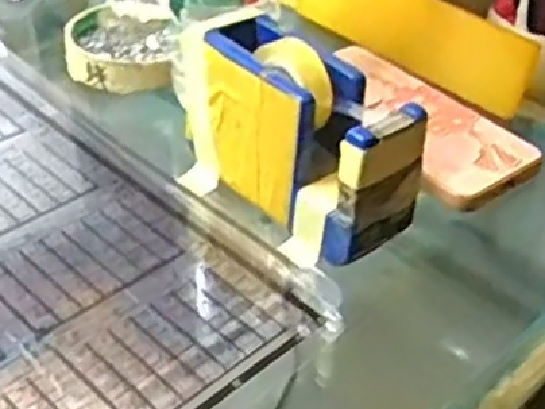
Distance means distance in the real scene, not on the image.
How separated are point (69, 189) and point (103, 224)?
0.037m

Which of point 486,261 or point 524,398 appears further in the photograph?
point 486,261

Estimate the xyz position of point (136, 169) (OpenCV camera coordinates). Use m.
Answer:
(-0.077, -0.020, 0.494)

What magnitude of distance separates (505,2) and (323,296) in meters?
0.296

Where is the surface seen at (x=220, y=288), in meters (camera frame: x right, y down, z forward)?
(-0.025, 0.040, 0.418)

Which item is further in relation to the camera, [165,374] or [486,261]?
[486,261]

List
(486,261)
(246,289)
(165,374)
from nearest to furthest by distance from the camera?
(165,374)
(246,289)
(486,261)

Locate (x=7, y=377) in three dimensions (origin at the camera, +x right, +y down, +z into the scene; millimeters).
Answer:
(-113, 74, 370)

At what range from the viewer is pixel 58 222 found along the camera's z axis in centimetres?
45.2

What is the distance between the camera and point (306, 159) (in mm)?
436

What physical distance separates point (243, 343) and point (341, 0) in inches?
12.73

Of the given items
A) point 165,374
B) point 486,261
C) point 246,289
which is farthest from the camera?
point 486,261

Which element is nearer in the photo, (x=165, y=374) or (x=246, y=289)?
(x=165, y=374)

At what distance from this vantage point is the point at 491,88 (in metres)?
0.572

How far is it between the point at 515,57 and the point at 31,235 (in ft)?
1.040

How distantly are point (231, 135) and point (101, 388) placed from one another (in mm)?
155

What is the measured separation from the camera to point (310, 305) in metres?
0.414

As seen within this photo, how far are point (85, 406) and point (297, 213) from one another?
14.5cm

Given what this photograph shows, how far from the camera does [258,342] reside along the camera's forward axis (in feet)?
1.282

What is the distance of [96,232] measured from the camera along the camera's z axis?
448mm

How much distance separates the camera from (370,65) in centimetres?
57.9

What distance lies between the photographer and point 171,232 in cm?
45.0

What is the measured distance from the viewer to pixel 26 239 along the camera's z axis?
1.441ft
